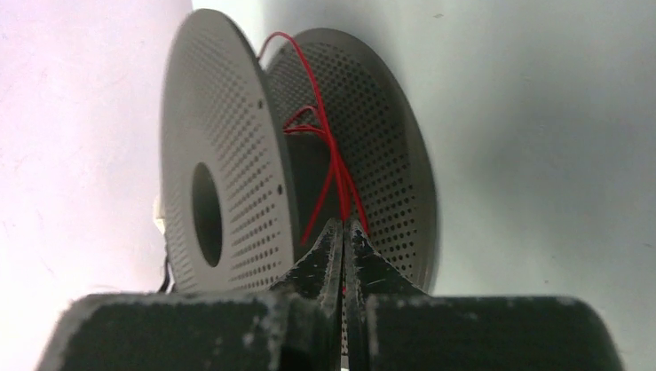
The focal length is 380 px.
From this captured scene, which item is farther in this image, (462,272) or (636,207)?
(462,272)

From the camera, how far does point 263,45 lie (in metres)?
0.321

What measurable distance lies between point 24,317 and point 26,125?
28.9 centimetres

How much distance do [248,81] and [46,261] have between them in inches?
24.47

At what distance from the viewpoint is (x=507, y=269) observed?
5.03 inches

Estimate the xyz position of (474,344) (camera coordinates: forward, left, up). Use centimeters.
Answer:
(3.1, -1.2, -1.3)

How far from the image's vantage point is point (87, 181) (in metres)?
0.615

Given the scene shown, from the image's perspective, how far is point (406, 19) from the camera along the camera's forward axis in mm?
152

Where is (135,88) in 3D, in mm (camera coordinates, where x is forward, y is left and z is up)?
(632, 313, 158)

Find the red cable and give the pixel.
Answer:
(335, 168)

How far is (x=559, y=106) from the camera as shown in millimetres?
100

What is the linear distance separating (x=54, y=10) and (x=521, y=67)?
70.2 cm

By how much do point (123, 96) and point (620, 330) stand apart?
69.2cm

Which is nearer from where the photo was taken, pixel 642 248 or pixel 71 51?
pixel 642 248

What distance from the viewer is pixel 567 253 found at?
106mm

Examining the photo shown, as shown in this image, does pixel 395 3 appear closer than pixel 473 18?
No

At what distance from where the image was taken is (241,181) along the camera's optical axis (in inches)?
6.34

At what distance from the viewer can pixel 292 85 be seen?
0.241m
